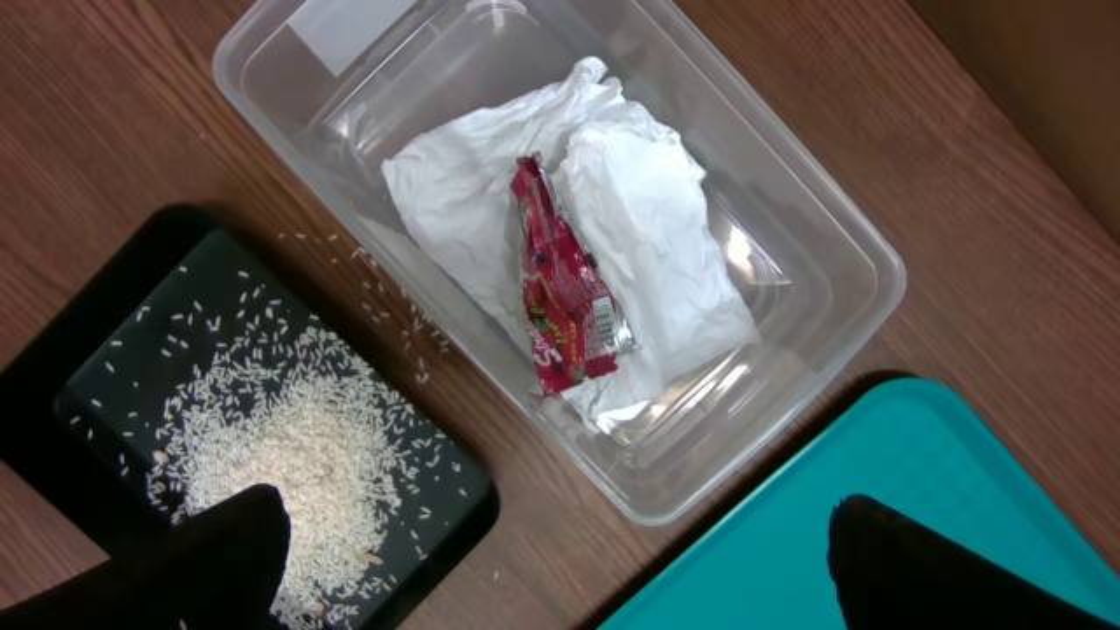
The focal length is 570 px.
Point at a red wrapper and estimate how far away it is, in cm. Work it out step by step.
Location: (578, 326)
Endpoints: (519, 160), (591, 376)
Apparent size = √((591 − 519)² + (376 − 160)²) = 228 px
Actual size ≈ 12.9 cm
Depth = focal length × actual size ÷ apparent size = 570 × 12.9 ÷ 228 = 32.2 cm
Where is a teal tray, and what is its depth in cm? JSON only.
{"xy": [907, 452], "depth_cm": 38.3}
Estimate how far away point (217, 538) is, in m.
0.08
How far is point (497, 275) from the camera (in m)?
0.35
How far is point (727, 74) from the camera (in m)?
0.27
